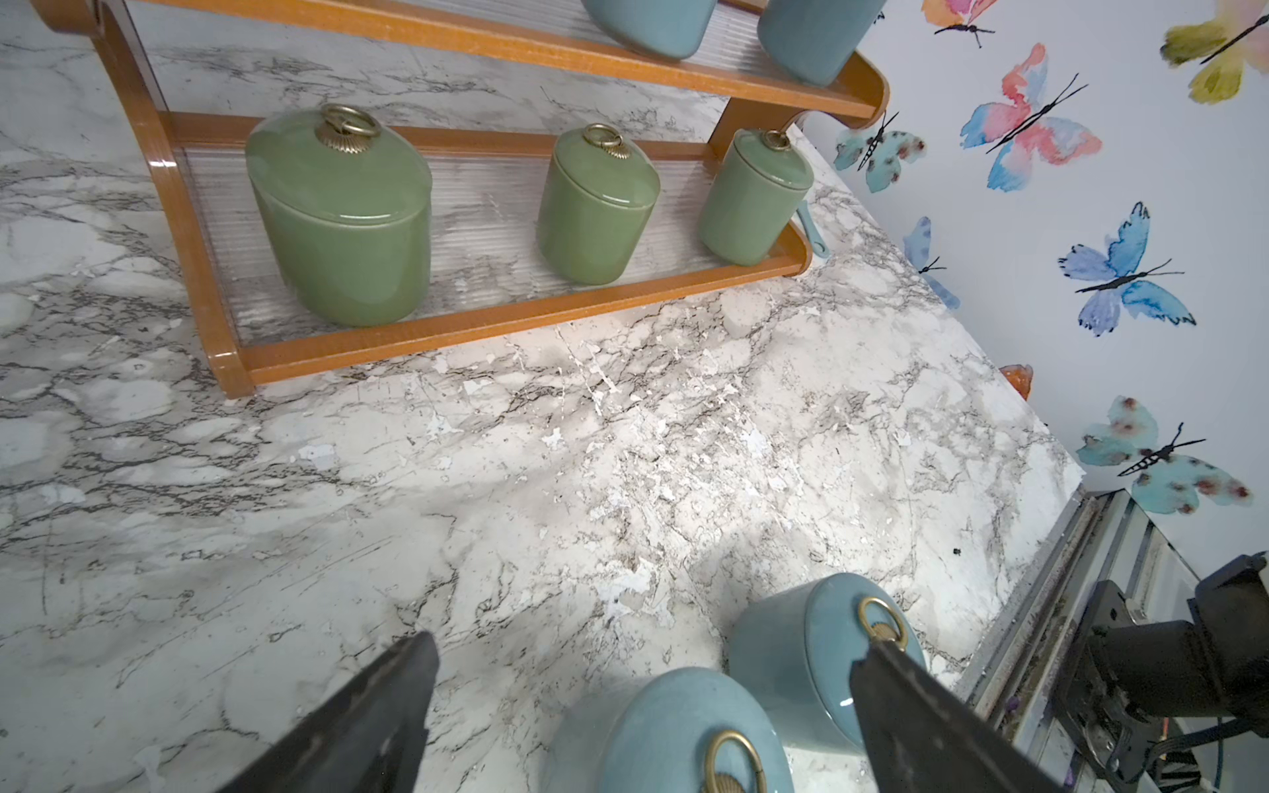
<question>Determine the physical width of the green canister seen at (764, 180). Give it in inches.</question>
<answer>2.9 in</answer>
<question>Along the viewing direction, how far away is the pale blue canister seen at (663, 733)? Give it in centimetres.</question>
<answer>15.0 cm</answer>
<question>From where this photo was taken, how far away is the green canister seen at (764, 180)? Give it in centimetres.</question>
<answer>36.7 cm</answer>
